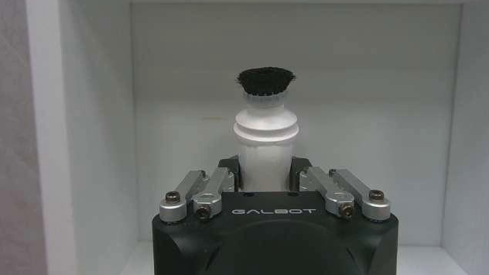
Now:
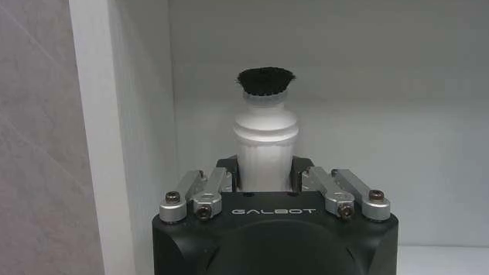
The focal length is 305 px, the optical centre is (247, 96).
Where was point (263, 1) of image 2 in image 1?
[215, 11]
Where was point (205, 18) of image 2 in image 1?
[163, 26]
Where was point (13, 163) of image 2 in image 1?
out of view
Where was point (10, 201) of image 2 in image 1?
out of view
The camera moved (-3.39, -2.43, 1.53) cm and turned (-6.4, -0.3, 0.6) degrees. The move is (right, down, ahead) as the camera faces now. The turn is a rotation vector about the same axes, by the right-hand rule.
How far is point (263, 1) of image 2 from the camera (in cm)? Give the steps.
Same point in image 1: (215, 11)
Lens distortion: small
Without the rotation = (215, 11) rotated by (6.4, 0.3, -0.6) degrees = (214, -27)
Disparity in x = 214 - 263 = -49 px
Pixels from centre = 214 - 247 = -33 px
Depth = (focal length * move right - pixels from centre * move ahead) / disparity = (305 * (-3.39) - (-33) * 1.53) / (-49) = (-1033.95 - (-50.49)) / (-49) = -983.46 / (-49) = 20.1 cm
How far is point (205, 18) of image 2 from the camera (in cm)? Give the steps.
Same point in image 1: (163, 26)
Lens distortion: small
Without the rotation = (163, 26) rotated by (6.4, 0.3, -0.6) degrees = (161, -10)
Disparity in x = 161 - 205 = -44 px
Pixels from centre = 161 - 247 = -86 px
Depth = (focal length * move right - pixels from centre * move ahead) / disparity = (305 * (-3.39) - (-86) * 1.53) / (-44) = (-1033.95 - (-131.58)) / (-44) = -902.37 / (-44) = 20.5 cm
